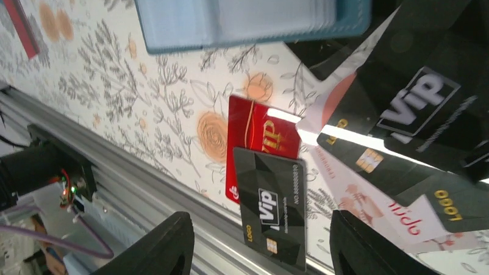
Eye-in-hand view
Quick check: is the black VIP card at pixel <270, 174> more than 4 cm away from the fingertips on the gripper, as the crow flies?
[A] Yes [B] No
A
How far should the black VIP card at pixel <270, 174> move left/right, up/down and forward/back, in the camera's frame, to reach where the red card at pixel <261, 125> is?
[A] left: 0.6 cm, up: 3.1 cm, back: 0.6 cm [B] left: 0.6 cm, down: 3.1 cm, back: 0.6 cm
A
